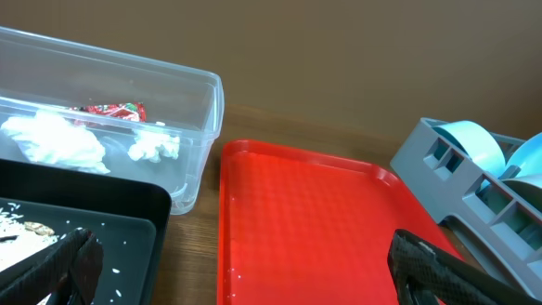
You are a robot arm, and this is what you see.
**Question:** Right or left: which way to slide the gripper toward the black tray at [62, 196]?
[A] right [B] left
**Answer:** B

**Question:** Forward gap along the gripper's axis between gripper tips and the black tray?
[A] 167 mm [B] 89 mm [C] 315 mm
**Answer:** A

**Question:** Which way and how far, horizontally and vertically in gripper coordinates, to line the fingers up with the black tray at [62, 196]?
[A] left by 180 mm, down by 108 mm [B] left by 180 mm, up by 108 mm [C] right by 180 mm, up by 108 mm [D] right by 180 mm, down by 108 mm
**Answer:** A

